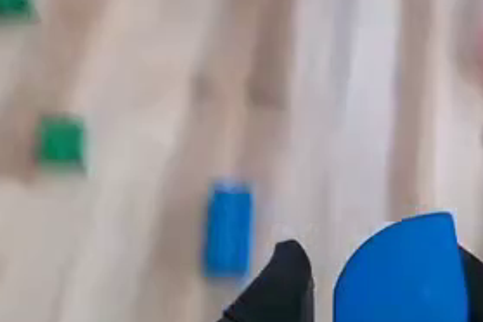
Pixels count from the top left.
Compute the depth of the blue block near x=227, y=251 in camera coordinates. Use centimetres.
39.2 centimetres
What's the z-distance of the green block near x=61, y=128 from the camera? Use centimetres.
40.0 centimetres
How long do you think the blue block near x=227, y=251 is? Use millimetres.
67 millimetres
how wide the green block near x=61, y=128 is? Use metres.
0.031 metres
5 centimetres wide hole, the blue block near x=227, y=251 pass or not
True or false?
true
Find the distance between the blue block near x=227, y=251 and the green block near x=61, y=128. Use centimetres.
14.8 centimetres
